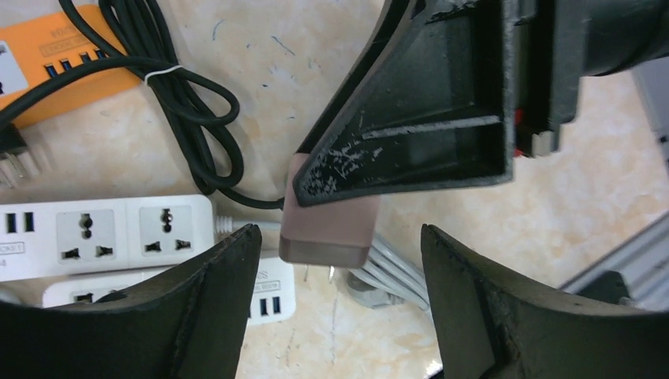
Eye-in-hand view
> Given the gripper's current pointing direction, how far ahead of the fingertips is the orange power strip located at (45, 46) (meters)? Number only.
0.130
> Sideways, where's the white power strip located at (89, 236) compared to the fingertips (meters)? Number only. Positive means right.
-0.168
> the depth at the white power strip located at (89, 236) (meters)? Number only.
0.226
> How far must I translate sideways so my jaws align with the orange power strip located at (45, 46) (meters)? Number only. Positive means right.
-0.192
